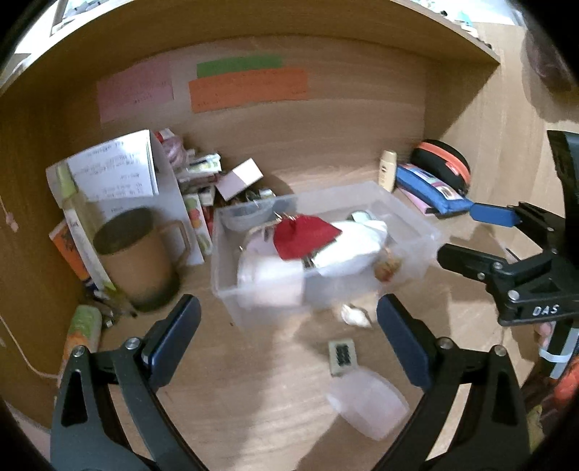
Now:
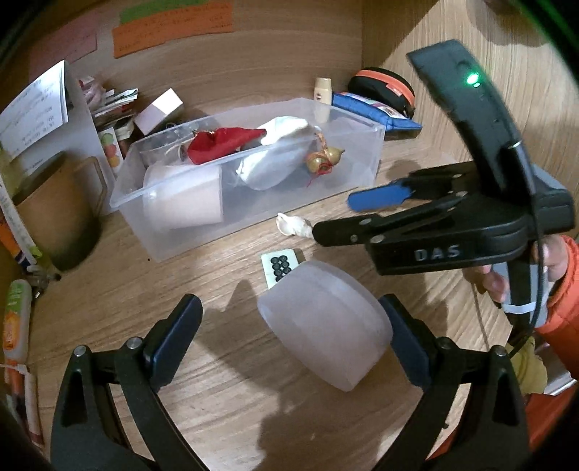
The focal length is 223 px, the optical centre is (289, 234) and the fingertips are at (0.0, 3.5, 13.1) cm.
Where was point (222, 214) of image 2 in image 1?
[301, 303]
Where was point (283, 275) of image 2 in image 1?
[344, 360]
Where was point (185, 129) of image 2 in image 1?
[266, 204]
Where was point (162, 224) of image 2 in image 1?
[250, 305]
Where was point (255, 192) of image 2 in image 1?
[326, 280]
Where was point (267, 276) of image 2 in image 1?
[332, 360]
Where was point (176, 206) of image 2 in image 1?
[264, 295]
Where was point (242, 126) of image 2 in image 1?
[319, 215]
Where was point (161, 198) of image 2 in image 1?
[257, 292]
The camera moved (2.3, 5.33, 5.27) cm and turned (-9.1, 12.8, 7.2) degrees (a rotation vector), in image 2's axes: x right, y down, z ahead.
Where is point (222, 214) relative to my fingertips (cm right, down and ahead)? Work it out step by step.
Match in image 1: (301, 303)
Lens distortion: small
Without the rotation = (301, 303) rotated by (9.1, -12.8, -7.2) degrees = (258, 267)
Shift in y = 267 - 214 = 53 px
Pixels from centre = 267 - 234 = 33 px
Depth = (focal length × move down - pixels from centre × move ahead) / shift = (223 × 5.33 - 33 × 5.27) / 53 = (1188.59 - 173.91) / 53 = 1014.68 / 53 = 19.1 cm
Right of the camera ≈ -6.0 cm
Down from the camera ≈ -1.8 cm
From the fingertips = (right, down, depth) - fingertips = (-6.0, -1.8, 19.1) - (0.0, 3.5, 13.1) = (-6.0, -5.3, 6.0) cm
If I closed now, would that point be between the fingertips? no
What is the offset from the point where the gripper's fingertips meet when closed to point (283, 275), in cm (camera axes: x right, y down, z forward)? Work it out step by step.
Match in image 1: (344, 360)
Lens distortion: too large to triangulate
Depth by eye ≈ 14.9 cm
Right of the camera = (x - centre x) × depth / focal length = (283 - 289) × 14.9 / 223 = -0.4 cm
Down from the camera = (y - centre y) × depth / focal length = (275 - 234) × 14.9 / 223 = 2.7 cm
From the fingertips = (right, down, depth) - fingertips = (-0.4, 2.7, 14.9) - (0.0, 3.5, 13.1) = (-0.4, -0.8, 1.8) cm
If I closed now, would that point be between the fingertips? no
